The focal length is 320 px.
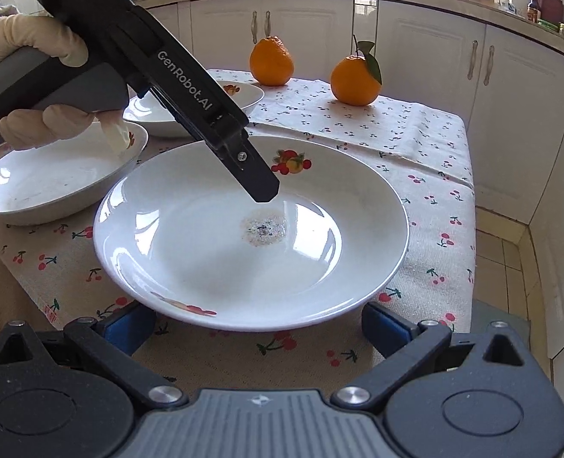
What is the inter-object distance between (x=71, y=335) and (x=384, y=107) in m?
0.513

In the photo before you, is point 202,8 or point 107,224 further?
point 202,8

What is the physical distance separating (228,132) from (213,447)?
127 mm

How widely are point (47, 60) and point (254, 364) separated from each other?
0.612 ft

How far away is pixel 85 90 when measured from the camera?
137 millimetres

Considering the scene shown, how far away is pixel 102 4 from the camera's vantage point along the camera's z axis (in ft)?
0.331

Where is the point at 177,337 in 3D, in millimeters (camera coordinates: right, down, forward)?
(-48, 51, 139)

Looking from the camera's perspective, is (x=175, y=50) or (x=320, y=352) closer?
(x=175, y=50)

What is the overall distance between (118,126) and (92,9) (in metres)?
0.076

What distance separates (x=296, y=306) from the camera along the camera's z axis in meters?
0.148

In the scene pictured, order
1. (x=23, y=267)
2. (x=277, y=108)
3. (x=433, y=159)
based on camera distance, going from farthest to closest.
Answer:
(x=277, y=108)
(x=433, y=159)
(x=23, y=267)

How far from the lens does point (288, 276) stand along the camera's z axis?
0.170m

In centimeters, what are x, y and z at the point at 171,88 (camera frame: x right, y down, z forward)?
(-4.7, -6.1, 12.3)

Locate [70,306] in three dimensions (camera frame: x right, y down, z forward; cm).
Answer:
(-11.5, 4.3, 14.3)

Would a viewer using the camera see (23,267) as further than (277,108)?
No

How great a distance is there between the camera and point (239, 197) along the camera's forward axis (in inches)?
8.83

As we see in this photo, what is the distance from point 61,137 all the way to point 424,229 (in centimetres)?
24.6

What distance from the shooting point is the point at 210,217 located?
20.6 cm

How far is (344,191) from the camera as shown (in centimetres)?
21.8

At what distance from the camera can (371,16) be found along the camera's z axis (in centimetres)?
88.5

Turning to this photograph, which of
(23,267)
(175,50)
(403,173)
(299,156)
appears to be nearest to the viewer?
(175,50)

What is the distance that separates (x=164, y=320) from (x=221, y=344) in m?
0.032

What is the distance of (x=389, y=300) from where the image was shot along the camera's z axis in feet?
0.535
